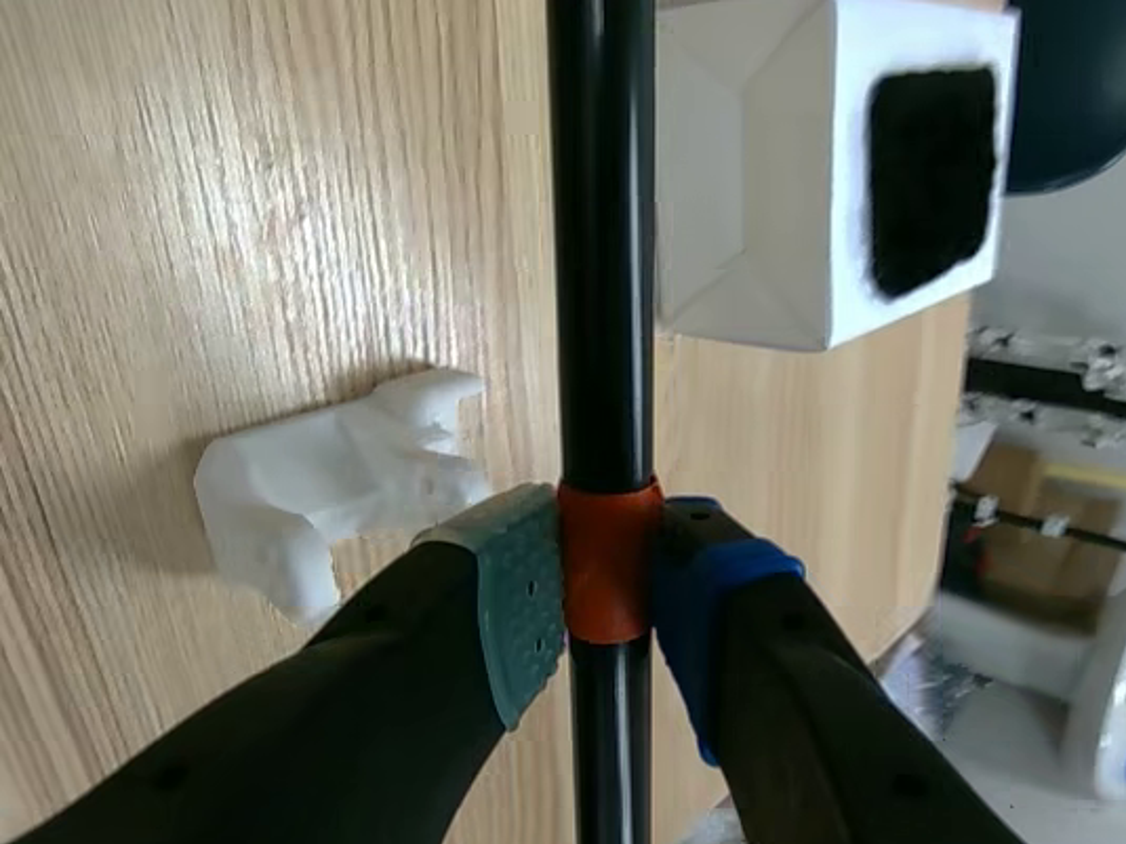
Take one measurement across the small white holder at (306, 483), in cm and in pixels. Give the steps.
True size ≈ 6.7 cm
Opposite edges: (213, 548), (472, 461)
Size in the image = √((472 − 213)² + (548 − 461)²) = 273 px
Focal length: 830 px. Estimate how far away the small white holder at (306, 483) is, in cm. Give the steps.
Distance = focal length × true size / size in the image = 830 × 6.7 / 273 = 20.4 cm
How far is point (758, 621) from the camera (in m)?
0.08
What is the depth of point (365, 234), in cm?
23.1
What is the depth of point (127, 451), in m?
0.20
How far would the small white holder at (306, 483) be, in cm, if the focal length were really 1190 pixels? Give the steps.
Distance = focal length × true size / size in the image = 1190 × 6.7 / 273 = 29.2 cm
